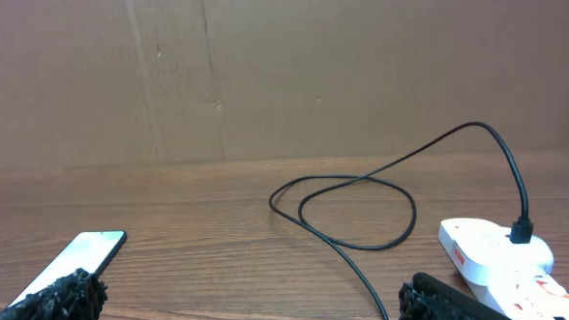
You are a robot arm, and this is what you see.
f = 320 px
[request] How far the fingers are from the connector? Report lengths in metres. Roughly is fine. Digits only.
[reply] 0.28
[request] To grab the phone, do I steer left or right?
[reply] left
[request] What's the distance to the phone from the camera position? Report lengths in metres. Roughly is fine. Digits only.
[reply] 0.40
